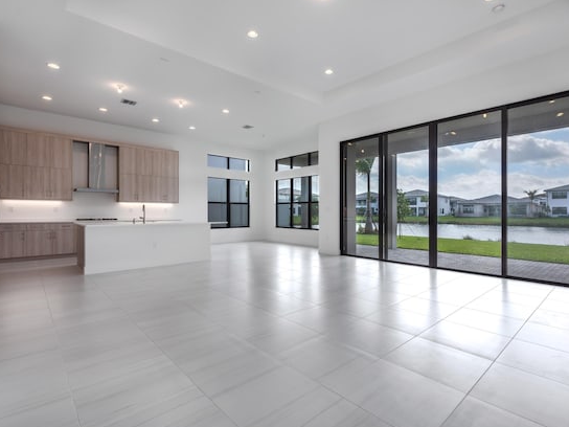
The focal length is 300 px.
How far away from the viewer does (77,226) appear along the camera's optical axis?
6.78 metres

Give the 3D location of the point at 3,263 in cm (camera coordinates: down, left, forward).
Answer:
(111, 624, 697)

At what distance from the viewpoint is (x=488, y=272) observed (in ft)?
17.5

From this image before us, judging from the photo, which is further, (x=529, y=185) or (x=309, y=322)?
(x=529, y=185)

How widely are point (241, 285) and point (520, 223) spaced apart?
4.71 metres

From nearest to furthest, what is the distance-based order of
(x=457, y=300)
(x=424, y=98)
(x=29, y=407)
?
1. (x=29, y=407)
2. (x=457, y=300)
3. (x=424, y=98)

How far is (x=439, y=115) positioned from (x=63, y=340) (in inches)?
259

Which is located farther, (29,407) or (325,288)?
(325,288)

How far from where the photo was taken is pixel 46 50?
15.6 ft

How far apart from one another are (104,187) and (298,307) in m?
7.17

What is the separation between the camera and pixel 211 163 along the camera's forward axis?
35.6 ft

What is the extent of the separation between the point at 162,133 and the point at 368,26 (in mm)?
7300

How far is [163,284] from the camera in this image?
4.87 metres

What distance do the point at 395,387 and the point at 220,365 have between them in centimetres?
125

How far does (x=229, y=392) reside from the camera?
192cm

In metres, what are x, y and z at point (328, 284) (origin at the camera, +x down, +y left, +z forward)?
(1.12, -0.71, 4.73)

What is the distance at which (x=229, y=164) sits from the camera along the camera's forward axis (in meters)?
11.3

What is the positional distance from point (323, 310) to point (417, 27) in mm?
4052

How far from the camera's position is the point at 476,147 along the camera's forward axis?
5425mm

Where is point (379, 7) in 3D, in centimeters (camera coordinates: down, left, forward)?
(-260, -120, 377)

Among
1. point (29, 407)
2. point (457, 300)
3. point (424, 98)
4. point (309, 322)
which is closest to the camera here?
point (29, 407)

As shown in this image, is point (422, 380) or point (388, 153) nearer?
point (422, 380)

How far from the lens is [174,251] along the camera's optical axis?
6.76 m
